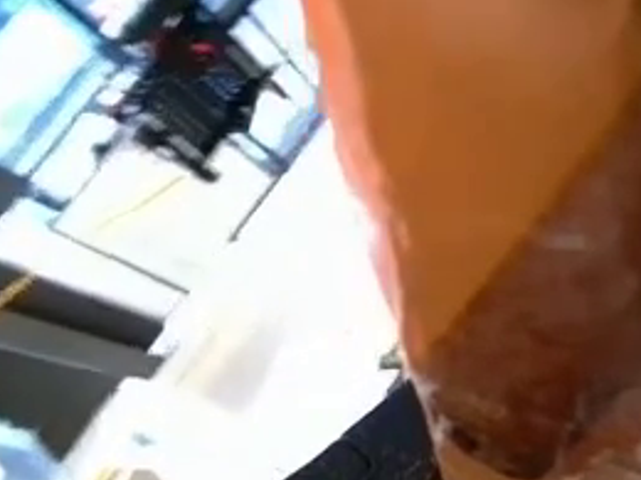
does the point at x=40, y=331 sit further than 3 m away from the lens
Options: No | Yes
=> Yes
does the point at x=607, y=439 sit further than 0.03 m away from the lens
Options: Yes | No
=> Yes
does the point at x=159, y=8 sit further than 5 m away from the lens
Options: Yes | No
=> No
